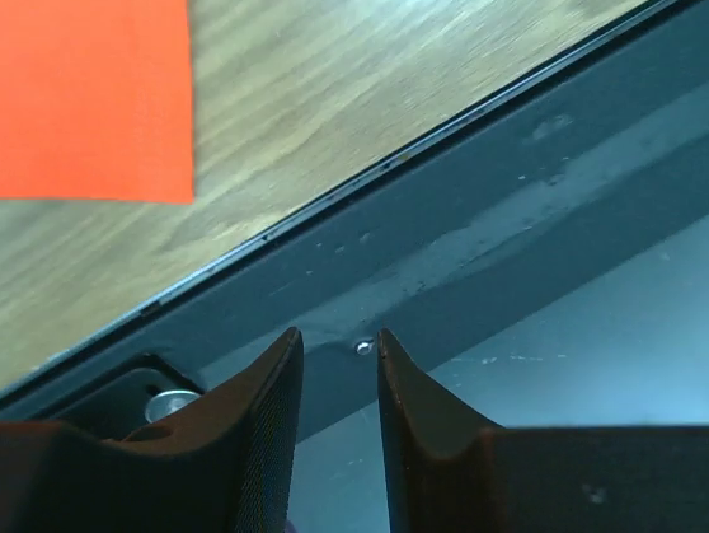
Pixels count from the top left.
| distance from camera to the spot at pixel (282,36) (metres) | 0.172 |
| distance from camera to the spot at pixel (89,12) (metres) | 0.152 |
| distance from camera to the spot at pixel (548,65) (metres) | 0.205 |
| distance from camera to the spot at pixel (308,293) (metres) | 0.240 |
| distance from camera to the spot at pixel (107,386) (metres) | 0.236 |
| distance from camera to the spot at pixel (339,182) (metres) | 0.210 |
